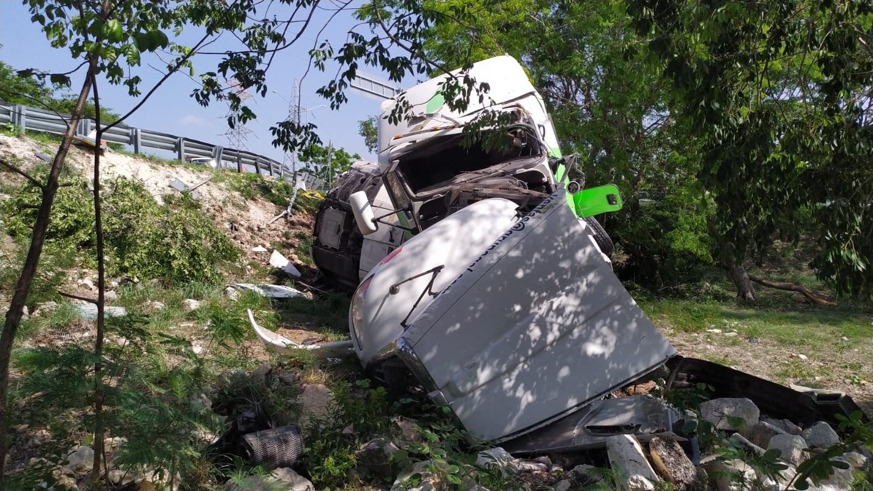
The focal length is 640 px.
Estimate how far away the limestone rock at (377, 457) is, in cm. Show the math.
Edge pixels: (355, 451), (398, 451)
Actual span ≈ 26.4 cm
Span in the image = 398 - 355 = 43 px
Distance from the camera = focal length · actual span / span in the image = 640 · 26.4 / 43 = 392.9 cm
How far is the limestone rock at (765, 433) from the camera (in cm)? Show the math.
Edge pixels: (741, 432), (790, 434)
Actual span ≈ 33.9 cm
Span in the image = √((790 - 741)² + (434 - 432)²) = 49 px
Distance from the camera = focal length · actual span / span in the image = 640 · 33.9 / 49 = 442.8 cm
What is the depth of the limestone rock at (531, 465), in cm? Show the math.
Edge pixels: (511, 463), (548, 467)
Actual span ≈ 24.2 cm
Span in the image = √((548 - 511)² + (467 - 463)²) = 37 px
Distance from the camera = focal length · actual span / span in the image = 640 · 24.2 / 37 = 418.6 cm
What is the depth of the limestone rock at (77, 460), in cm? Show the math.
Edge pixels: (65, 459), (93, 459)
Actual span ≈ 16.1 cm
Span in the image = 93 - 65 = 28 px
Distance from the camera = focal length · actual span / span in the image = 640 · 16.1 / 28 = 368.0 cm
